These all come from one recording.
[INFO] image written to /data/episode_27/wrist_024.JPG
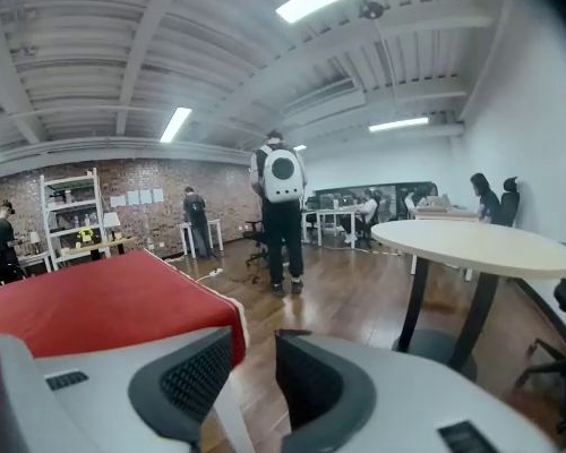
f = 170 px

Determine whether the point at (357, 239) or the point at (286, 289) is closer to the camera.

point at (286, 289)

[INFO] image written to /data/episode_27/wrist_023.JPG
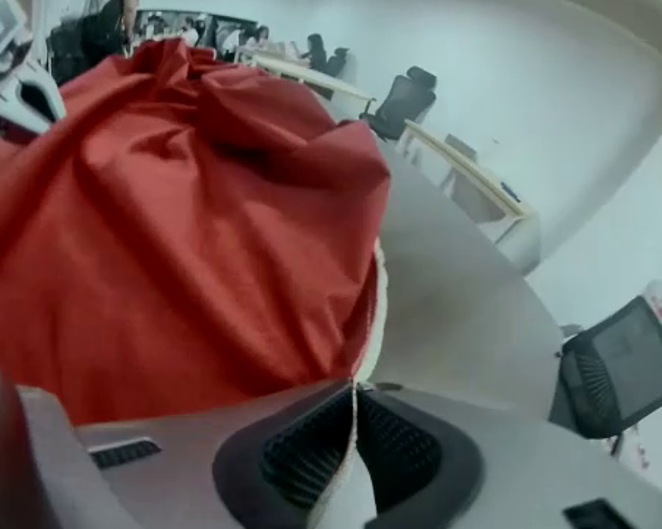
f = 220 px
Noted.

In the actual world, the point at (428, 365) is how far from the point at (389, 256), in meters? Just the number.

0.11

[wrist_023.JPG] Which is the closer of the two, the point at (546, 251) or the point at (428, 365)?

point at (428, 365)

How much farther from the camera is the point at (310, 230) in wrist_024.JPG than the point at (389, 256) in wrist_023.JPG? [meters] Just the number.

4.69

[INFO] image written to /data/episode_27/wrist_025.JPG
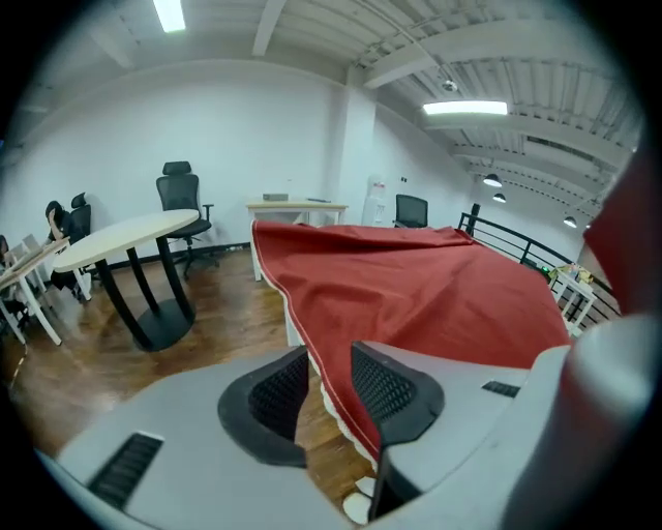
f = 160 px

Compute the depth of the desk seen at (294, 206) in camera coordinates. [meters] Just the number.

1.33

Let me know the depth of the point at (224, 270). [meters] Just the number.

1.59

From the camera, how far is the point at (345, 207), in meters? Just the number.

1.58

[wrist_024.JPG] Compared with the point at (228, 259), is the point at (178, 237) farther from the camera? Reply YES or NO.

YES

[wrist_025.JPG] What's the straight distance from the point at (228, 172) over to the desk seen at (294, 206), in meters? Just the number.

1.22

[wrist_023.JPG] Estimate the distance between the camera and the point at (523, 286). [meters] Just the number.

0.31

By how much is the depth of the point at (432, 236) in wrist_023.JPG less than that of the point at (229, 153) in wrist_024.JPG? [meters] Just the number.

4.25

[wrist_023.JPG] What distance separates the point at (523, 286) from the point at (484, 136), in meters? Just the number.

2.16

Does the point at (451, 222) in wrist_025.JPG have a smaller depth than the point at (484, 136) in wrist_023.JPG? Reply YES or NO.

NO

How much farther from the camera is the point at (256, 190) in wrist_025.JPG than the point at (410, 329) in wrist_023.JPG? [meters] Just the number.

1.74

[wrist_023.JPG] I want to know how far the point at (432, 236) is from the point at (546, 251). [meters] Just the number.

2.07

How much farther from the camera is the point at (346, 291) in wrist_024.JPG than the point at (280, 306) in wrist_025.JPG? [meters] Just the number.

0.42

